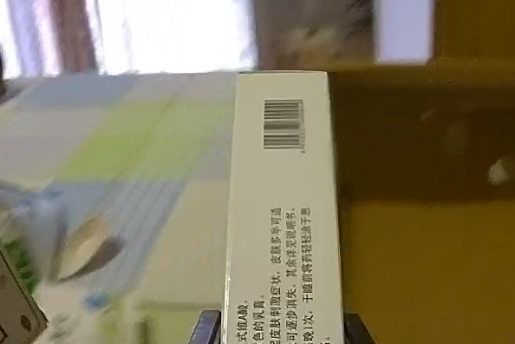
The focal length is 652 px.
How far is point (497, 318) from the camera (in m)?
0.428
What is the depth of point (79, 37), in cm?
164.1
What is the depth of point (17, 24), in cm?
164.6
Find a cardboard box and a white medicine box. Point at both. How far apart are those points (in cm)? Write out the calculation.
Cardboard box: at (499, 242), depth ≈ 50.0 cm
White medicine box: at (286, 259), depth ≈ 13.1 cm
Offset in the image plane ≈ 18.0 cm
Depth offset = 50.0 − 13.1 = 36.9 cm
Straight-line distance = √(offset in the image plane² + depth offset²) = √(18.0² + 36.9²) = 41.1 cm
